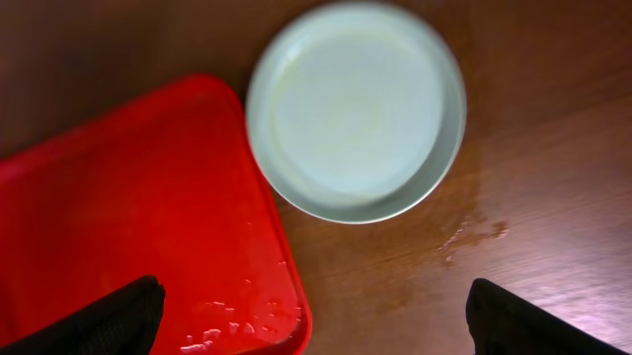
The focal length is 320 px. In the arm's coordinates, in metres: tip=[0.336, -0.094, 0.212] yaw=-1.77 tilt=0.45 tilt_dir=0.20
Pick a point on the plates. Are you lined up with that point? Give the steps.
Plates: at (356, 108)
Going straight down, the gripper lands at: (355, 211)
Offset right in the image ≈ 0.001 m
Offset up in the image ≈ 0.096 m
Image right, in the arm's axes = (cos(yaw), sin(yaw)) = (cos(-1.77), sin(-1.77)) = (-0.198, -0.980)
Image up, in the arm's axes = (-sin(yaw), cos(yaw)) = (0.980, -0.198)
Move = offset right × image right + offset up × image up = 0.001 × (-0.198, -0.980) + 0.096 × (0.980, -0.198) = (0.094, -0.020) m
Goal = tip + move = (0.336, -0.094) + (0.094, -0.020) = (0.430, -0.114) m
Length of the move = √(0.094² + (-0.020)²) = 0.096 m
Lined up (within 0.02 m)? 0.096 ≥ 0.02, so no
